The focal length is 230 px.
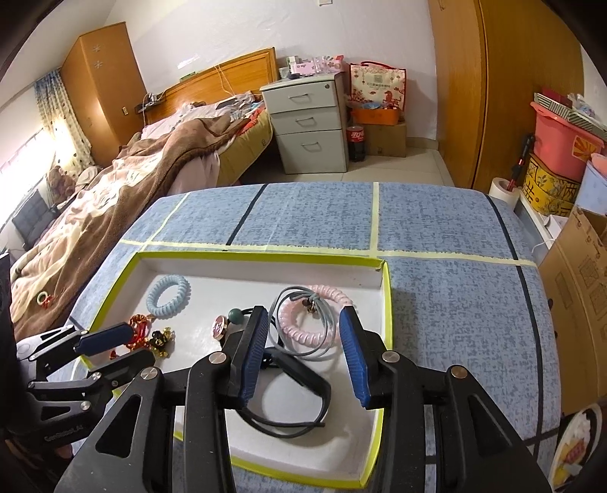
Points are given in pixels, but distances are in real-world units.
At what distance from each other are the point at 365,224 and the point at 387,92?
52.35 inches

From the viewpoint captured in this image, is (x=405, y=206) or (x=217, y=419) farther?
(x=405, y=206)

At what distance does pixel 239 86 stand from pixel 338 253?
5.534ft

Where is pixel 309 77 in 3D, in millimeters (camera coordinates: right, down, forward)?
(37, -915, 948)

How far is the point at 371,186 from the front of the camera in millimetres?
272

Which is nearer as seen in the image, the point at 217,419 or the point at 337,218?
the point at 217,419

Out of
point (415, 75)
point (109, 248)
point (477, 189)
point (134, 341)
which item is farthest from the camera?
point (415, 75)

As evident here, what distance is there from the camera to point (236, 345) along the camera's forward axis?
8.6cm

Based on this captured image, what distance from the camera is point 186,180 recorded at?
677 millimetres

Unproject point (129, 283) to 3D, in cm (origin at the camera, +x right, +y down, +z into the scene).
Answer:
(-20.5, 3.4, 22.3)

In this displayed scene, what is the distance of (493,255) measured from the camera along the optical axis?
0.169m

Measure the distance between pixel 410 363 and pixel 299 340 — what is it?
0.099m

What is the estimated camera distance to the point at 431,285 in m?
0.170

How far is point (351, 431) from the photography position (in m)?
0.112

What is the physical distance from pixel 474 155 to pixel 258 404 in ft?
3.318

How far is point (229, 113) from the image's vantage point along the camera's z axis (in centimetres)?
115.2

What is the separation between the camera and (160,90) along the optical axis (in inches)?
58.49

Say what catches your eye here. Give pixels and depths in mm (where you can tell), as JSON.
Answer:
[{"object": "black cord", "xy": [220, 326]}, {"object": "light blue coil bracelet", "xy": [169, 294]}, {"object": "blue cloth-covered table", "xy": [455, 266], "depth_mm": 175}, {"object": "bed", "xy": [133, 171], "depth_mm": 872}, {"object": "black band", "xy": [296, 383]}, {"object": "grey hair tie", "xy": [315, 315]}]
